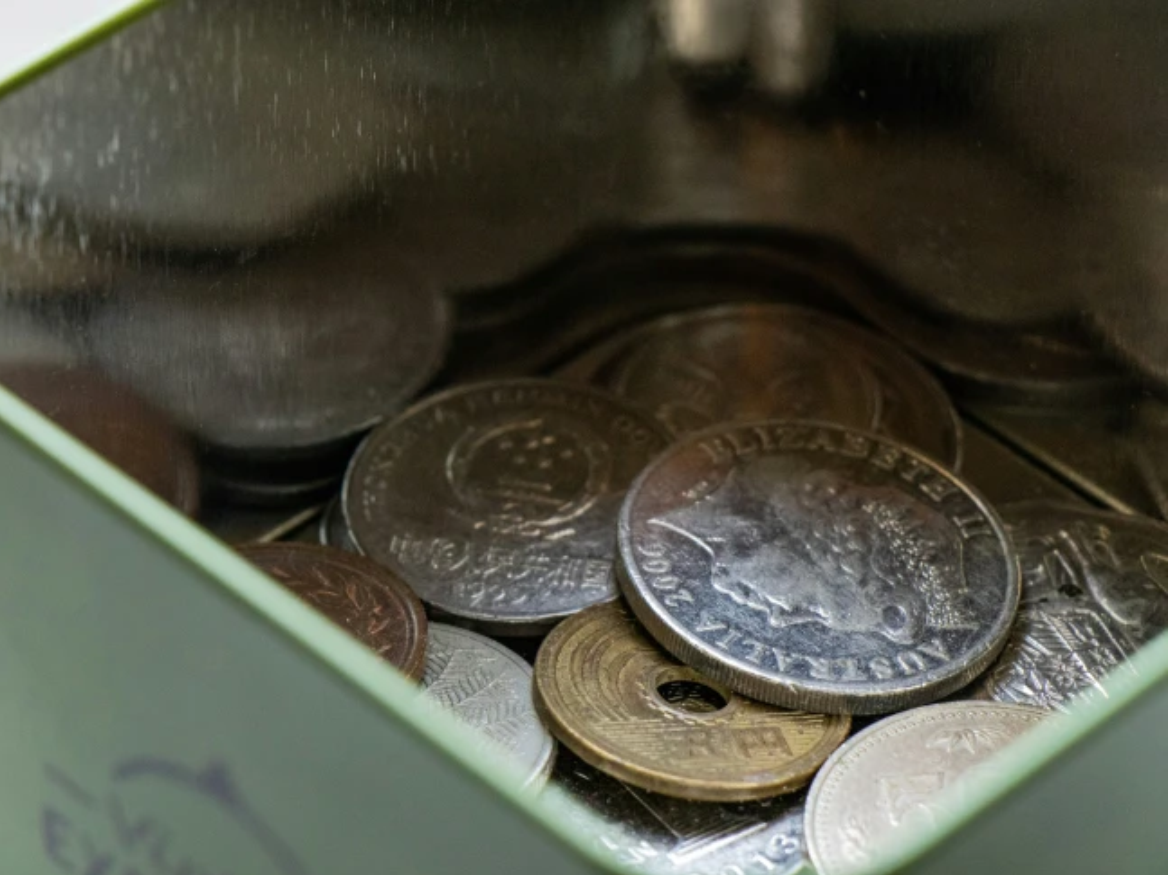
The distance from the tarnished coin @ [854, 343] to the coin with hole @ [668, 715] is 0.05 m.
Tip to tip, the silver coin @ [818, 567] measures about 0.03 m.
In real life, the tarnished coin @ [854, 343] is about 0.03 m long.
